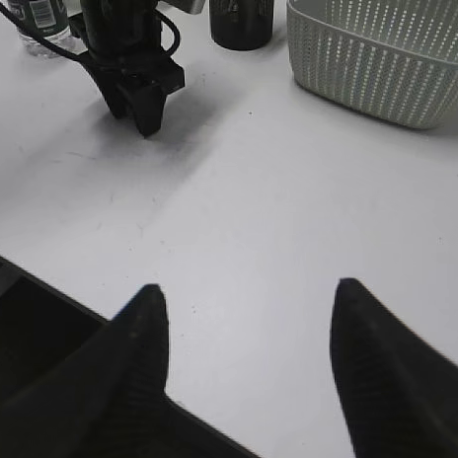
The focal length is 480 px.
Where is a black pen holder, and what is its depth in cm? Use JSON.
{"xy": [240, 24], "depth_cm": 56.2}
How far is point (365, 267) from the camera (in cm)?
39.1
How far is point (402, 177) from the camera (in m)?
0.455
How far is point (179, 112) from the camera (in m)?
0.507
